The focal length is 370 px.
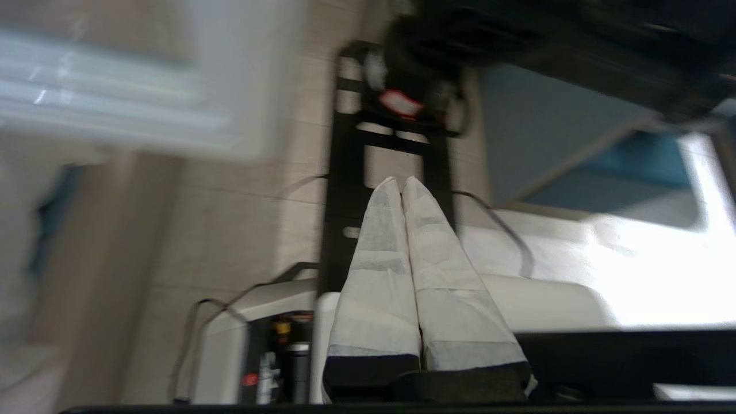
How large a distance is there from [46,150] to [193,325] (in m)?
0.616

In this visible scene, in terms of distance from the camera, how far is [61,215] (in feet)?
2.307

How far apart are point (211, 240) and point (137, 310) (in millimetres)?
289

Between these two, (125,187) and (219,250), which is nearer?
(125,187)

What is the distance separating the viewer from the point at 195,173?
1.225m

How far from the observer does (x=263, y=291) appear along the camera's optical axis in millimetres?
992

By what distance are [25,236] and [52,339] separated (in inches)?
7.55

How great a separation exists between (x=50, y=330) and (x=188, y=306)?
0.428 m

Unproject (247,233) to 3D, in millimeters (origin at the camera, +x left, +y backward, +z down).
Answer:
(393, -1227, 65)

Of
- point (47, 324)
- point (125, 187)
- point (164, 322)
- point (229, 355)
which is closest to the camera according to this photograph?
point (47, 324)

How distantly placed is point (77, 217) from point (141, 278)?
263mm

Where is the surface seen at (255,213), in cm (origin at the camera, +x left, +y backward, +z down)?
(37.7, -126.1, 0.2)

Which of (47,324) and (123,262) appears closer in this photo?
(47,324)

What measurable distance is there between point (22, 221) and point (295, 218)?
2.561ft

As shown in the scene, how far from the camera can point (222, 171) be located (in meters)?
1.259

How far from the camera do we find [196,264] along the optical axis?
112.3 centimetres

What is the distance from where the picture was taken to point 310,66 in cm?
156.5

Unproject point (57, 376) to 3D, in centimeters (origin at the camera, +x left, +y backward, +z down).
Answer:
(52.8, -63.9, 27.8)

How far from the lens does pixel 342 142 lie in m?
0.439

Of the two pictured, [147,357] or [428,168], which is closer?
[428,168]

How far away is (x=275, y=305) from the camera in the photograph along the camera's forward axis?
983 mm

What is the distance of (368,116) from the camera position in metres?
0.463

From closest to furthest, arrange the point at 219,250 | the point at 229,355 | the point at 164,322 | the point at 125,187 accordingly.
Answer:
the point at 125,187
the point at 229,355
the point at 164,322
the point at 219,250
